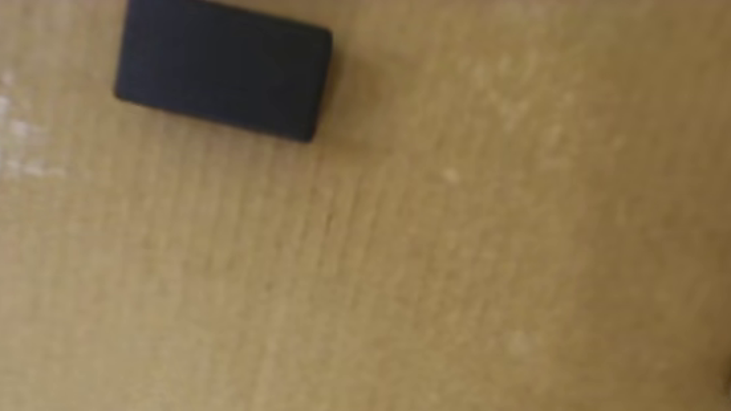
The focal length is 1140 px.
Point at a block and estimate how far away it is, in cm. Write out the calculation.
Position in the image: (223, 64)
Opposite edges: (121, 40), (324, 87)
Apparent size = sqrt((324 - 121)**2 + (87 - 40)**2) = 208 px
True size ~ 3.5 cm
Depth = focal length * true size / apparent size = 1140 * 3.5 / 208 = 19.2 cm
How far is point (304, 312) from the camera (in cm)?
21.6
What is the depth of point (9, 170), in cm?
21.0
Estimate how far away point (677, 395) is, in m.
0.225
